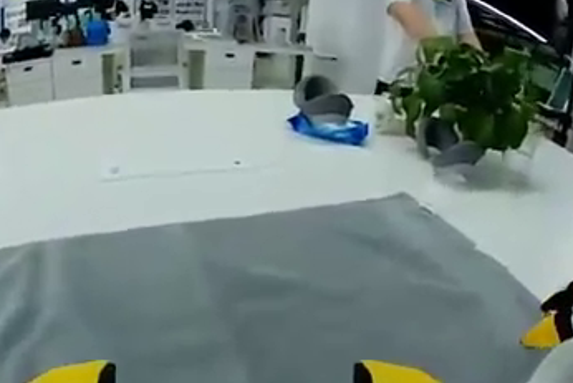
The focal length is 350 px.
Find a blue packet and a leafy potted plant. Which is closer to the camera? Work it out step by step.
Blue packet: pixel (350, 133), depth ≈ 71.5 cm
Leafy potted plant: pixel (464, 101), depth ≈ 61.5 cm
Comparison: 61.5 < 71.5
Answer: leafy potted plant
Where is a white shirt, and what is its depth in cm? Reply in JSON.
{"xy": [449, 14], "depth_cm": 132.8}
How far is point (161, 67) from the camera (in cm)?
256.5
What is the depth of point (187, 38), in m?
2.675
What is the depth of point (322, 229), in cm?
42.4
